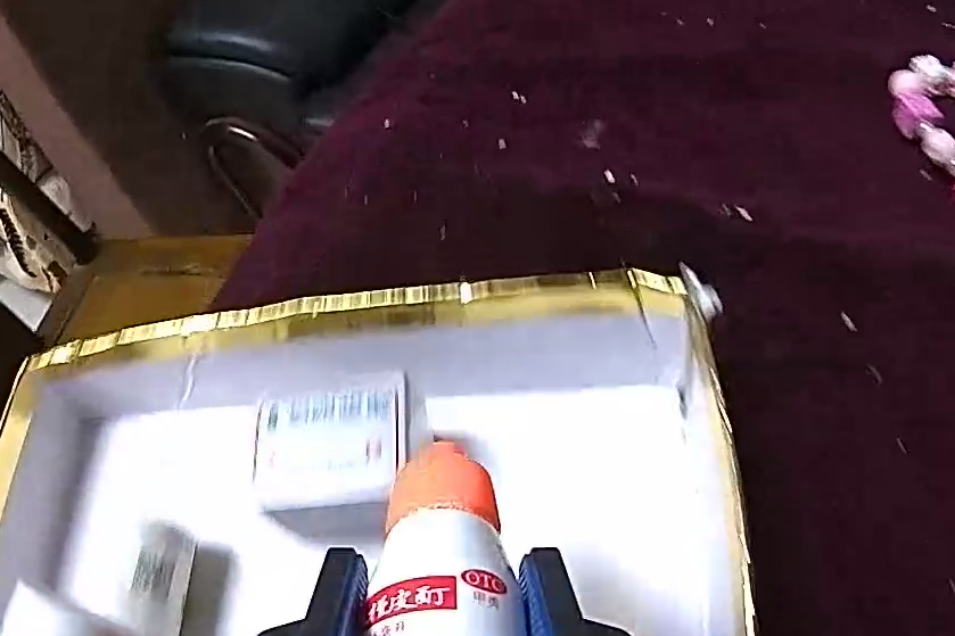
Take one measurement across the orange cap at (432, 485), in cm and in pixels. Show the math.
Physical span ≈ 1.8 cm
Endpoints: (391, 487), (492, 484)
Span in pixels = √((492 - 391)² + (487 - 484)²) = 101 px
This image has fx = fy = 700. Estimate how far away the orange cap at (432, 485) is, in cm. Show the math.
Depth = focal length × physical span / span in pixels = 700 × 1.8 / 101 = 12.5 cm
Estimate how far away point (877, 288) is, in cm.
20.0
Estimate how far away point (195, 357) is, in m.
0.22
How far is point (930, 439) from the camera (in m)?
0.17
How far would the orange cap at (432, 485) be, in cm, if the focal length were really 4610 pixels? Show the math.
Depth = focal length × physical span / span in pixels = 4610 × 1.8 / 101 = 82.2 cm
